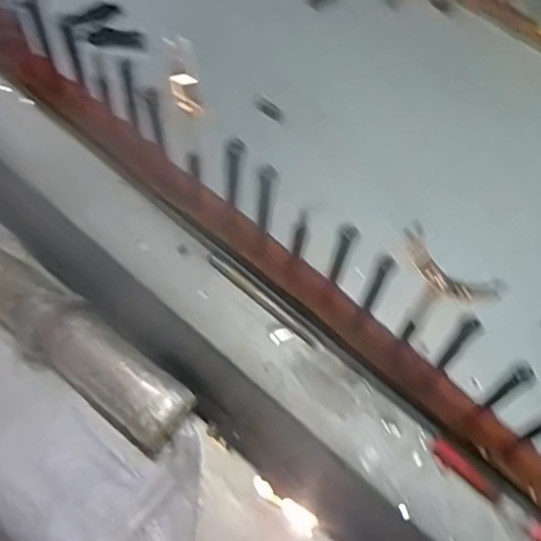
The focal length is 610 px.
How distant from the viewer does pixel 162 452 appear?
2.628ft

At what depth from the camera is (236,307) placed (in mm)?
727

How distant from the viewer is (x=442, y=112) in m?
1.115

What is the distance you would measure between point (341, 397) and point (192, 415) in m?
0.238

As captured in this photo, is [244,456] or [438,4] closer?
[244,456]

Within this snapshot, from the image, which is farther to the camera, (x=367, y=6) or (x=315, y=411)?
(x=367, y=6)

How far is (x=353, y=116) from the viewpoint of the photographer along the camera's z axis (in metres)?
1.138

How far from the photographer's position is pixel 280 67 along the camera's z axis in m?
1.075

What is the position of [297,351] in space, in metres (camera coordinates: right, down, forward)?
(0.032, 0.093, 0.707)

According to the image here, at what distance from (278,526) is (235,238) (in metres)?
0.377

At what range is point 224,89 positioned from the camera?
1073 mm

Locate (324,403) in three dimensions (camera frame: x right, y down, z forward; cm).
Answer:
(6.1, 14.9, 68.2)

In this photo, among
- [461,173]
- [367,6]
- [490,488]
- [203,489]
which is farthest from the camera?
[461,173]

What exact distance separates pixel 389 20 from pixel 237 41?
0.265 m

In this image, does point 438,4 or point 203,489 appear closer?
point 203,489

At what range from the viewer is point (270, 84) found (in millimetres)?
1091

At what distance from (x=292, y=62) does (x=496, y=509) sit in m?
0.781

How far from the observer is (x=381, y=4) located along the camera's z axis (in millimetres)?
1040

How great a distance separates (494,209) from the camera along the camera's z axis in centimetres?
115.0

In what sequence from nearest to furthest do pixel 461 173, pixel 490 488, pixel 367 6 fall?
pixel 490 488 → pixel 367 6 → pixel 461 173

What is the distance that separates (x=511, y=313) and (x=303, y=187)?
1.546ft

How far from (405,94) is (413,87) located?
0.018 meters

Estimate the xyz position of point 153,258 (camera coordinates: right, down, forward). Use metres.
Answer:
(-0.146, -0.014, 0.775)
